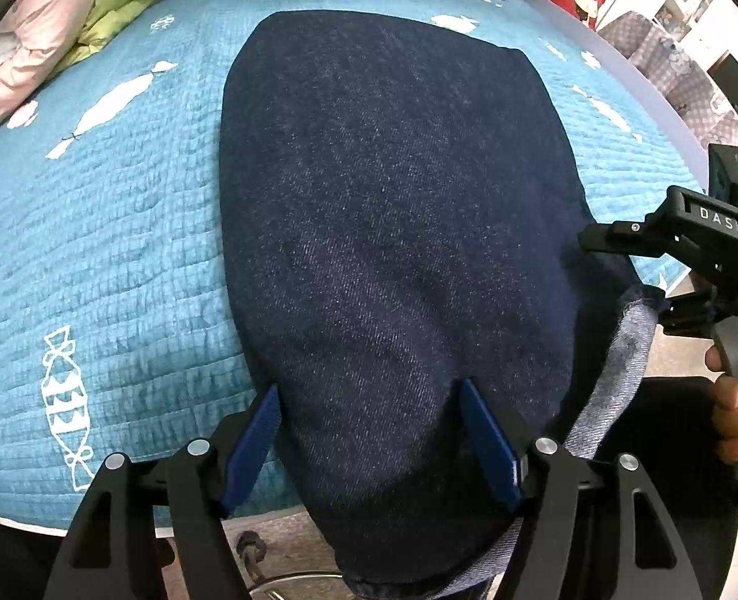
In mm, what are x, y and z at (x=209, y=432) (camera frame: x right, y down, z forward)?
(-71, 58, 115)

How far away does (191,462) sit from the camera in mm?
62

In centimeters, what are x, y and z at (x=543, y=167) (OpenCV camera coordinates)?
(10.4, -8.0, 15.3)

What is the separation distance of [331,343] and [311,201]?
56mm

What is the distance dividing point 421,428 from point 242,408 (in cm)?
7.6

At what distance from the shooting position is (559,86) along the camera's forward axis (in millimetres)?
295

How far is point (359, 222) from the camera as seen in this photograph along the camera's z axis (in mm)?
117

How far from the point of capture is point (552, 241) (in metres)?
0.141

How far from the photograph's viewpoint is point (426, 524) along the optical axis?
95 millimetres

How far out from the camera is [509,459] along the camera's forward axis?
6.7 cm

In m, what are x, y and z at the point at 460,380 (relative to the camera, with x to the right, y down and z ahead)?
(0.035, 0.031, 0.113)

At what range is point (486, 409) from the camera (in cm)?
8.9

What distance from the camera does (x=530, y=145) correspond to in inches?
5.95

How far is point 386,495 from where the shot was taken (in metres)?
0.099

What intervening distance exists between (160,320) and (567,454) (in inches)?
6.72

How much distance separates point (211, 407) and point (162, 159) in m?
0.164

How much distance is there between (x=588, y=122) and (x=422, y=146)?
0.323 metres

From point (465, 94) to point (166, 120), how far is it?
21.6 cm
